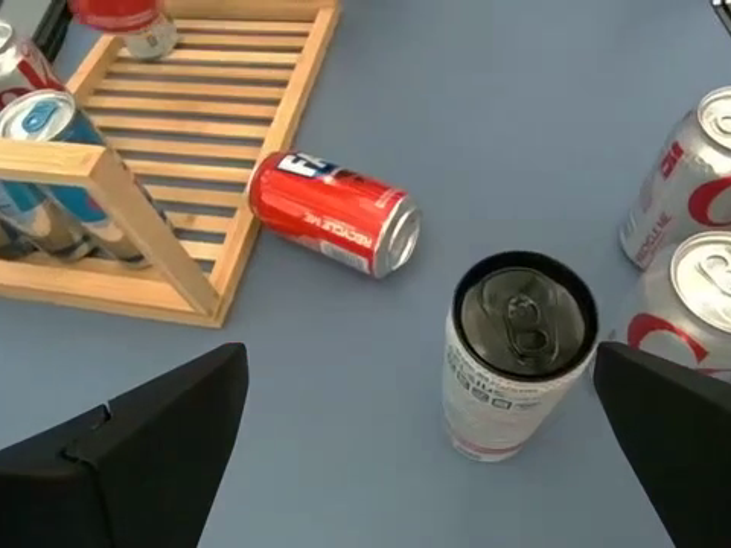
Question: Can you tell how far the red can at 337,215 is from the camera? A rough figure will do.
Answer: 0.34 m

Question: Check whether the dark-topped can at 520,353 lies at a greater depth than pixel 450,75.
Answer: no

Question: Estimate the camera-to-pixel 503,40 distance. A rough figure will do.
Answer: 0.52 m

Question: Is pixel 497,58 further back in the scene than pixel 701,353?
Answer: yes

